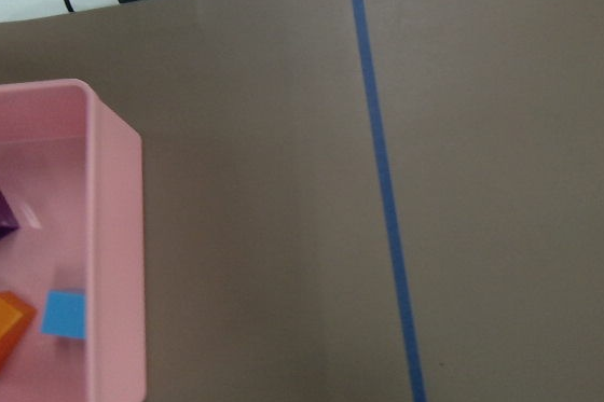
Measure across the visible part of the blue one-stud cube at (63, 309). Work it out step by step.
True span: about 3.2 cm
Edges: (62, 335), (64, 291)
Span in pixels = sqrt((64 - 62)^2 + (335 - 291)^2) = 44 px
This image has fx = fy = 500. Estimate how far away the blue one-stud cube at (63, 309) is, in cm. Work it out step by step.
Depth = focal length * true span / span in pixels = 500 * 3.2 / 44 = 36.4 cm
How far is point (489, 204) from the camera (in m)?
0.405
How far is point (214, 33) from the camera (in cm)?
43.3
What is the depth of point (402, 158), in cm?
41.2
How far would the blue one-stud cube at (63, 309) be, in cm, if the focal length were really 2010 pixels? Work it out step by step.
Depth = focal length * true span / span in pixels = 2010 * 3.2 / 44 = 146.2 cm
